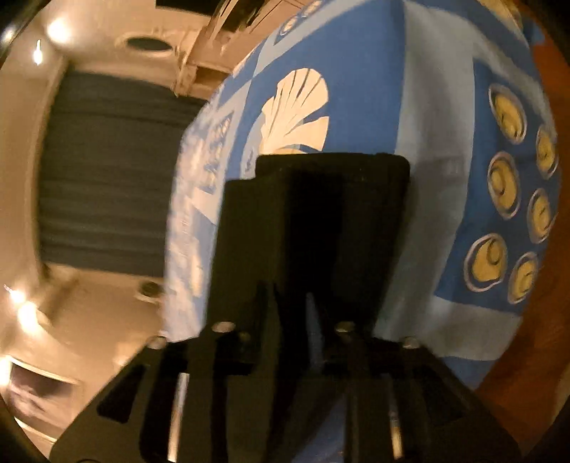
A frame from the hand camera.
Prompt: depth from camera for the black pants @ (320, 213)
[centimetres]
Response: Approximately 10.8 centimeters

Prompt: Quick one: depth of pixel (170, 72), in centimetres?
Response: Approximately 230.9 centimeters

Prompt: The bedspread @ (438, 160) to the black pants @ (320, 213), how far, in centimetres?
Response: Approximately 6.3 centimeters

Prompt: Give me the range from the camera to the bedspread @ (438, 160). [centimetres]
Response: Approximately 7.5 centimeters

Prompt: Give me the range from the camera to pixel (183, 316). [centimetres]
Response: Approximately 61.5 centimeters

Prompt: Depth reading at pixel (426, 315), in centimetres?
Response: Approximately 7.5 centimeters

